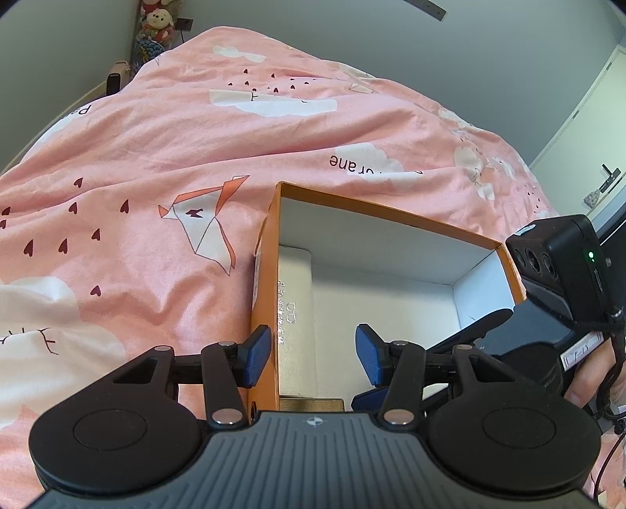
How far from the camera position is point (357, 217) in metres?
0.280

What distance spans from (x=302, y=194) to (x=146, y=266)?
161 mm

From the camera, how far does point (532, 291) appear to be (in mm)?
156

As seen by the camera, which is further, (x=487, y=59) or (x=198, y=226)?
(x=487, y=59)

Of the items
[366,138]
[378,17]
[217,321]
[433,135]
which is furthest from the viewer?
[378,17]

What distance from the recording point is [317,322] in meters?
0.309

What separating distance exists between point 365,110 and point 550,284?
1.498 feet

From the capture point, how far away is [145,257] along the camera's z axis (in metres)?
0.245

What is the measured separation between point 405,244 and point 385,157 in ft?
0.726

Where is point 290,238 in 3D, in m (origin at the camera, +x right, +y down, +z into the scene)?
(-0.024, -0.023, 0.302)

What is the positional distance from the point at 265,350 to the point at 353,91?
0.630 m

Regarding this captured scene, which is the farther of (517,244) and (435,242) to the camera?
(435,242)

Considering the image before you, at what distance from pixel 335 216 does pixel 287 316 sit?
105 mm

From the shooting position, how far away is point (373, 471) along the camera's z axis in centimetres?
4.3

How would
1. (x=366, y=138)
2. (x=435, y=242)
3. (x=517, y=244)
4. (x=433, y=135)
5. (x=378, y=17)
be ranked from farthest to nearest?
(x=378, y=17) > (x=433, y=135) > (x=366, y=138) > (x=435, y=242) > (x=517, y=244)

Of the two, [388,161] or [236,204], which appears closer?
[236,204]

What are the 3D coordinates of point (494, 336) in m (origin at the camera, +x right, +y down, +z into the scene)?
(0.122, 0.051, 0.164)

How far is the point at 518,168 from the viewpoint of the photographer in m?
1.076

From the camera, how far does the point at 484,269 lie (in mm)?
351

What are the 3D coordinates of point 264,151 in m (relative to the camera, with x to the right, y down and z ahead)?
(-0.067, -0.148, 0.373)

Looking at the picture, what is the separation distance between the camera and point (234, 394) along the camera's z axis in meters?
0.070

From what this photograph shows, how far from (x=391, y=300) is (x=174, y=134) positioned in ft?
1.152

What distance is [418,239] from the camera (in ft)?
1.022
